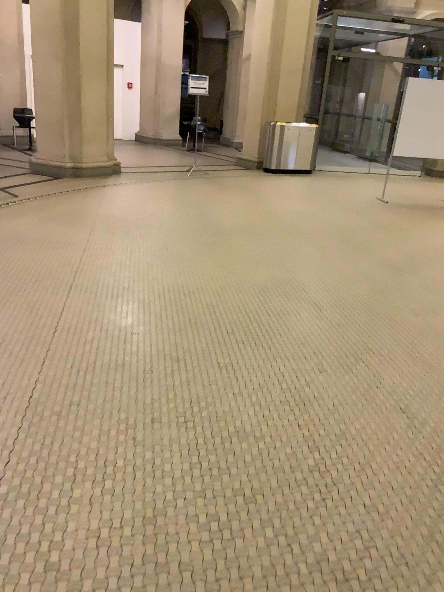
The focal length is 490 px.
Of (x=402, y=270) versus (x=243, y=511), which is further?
(x=402, y=270)

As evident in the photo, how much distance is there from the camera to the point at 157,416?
2375mm

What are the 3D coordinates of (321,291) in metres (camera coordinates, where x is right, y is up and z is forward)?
(0.84, -0.02, 4.12)

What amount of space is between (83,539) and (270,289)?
8.81 feet

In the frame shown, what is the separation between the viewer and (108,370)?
272cm

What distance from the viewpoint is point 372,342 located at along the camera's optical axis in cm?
332

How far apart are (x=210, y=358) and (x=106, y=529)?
133 cm

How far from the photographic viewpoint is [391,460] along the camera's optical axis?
7.27ft

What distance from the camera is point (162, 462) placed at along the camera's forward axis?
6.82 feet

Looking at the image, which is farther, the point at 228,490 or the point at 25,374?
the point at 25,374

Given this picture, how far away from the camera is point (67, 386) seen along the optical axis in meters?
2.55

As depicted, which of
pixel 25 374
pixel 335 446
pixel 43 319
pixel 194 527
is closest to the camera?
pixel 194 527

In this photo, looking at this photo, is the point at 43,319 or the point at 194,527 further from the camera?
the point at 43,319

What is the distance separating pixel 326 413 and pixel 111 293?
1.93 m

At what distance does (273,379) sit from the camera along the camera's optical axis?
2.78 metres

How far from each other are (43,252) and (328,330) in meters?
2.66

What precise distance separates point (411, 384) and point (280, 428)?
955 millimetres

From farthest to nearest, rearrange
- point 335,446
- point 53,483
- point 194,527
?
point 335,446
point 53,483
point 194,527

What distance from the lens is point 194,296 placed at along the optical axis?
12.5 ft

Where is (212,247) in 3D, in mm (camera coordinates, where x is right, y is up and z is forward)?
(-85, 426, 4973)

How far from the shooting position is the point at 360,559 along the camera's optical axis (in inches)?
67.6

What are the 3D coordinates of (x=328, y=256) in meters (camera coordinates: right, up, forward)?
(1.09, 0.33, 4.99)

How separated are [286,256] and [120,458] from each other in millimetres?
3186
